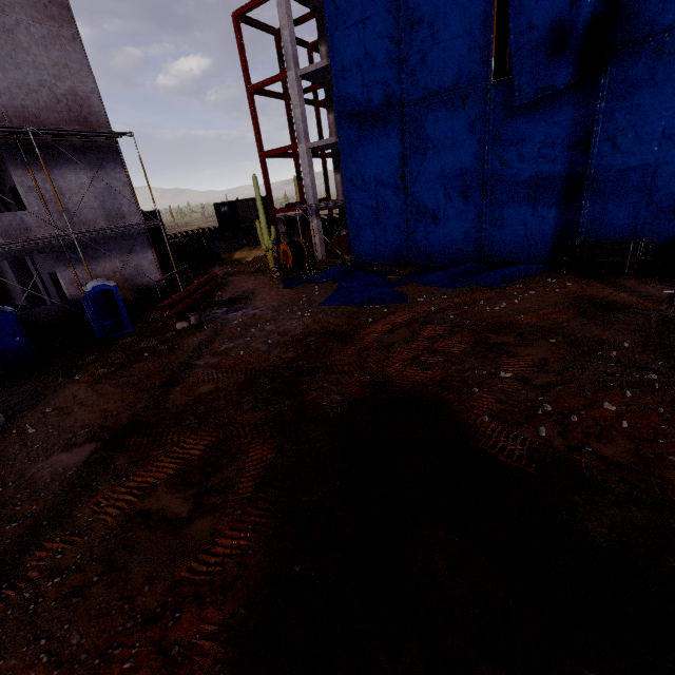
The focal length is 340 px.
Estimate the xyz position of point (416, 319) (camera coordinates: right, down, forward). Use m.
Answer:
(2.87, -0.67, 12.33)

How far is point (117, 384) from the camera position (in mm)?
10469

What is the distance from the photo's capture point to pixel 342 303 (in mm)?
15086

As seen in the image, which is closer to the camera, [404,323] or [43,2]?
[404,323]

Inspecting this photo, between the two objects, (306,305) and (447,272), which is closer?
(306,305)

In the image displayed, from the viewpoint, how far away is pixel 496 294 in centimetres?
1347

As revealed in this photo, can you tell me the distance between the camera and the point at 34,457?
759 cm

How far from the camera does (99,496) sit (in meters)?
6.23

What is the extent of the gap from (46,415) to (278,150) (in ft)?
70.3

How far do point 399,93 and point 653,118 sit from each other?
34.1 feet

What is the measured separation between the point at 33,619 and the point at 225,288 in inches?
715

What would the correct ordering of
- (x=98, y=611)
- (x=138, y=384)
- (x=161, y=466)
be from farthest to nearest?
(x=138, y=384) > (x=161, y=466) > (x=98, y=611)

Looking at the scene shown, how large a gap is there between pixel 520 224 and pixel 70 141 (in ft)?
69.4

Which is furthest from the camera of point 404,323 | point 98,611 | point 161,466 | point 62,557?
point 404,323

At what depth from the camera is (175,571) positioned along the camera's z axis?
479 centimetres

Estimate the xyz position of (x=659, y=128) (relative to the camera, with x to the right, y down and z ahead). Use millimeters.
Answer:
(11993, -7793, 12562)

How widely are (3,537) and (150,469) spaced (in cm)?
226

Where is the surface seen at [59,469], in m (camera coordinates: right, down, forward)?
(-5.83, 2.78, 7.08)

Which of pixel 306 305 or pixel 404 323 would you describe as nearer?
pixel 404 323

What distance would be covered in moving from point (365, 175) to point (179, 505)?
1858cm

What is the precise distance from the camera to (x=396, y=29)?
51.6 ft

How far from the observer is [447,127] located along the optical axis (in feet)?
53.0

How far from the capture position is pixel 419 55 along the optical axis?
15.6 m
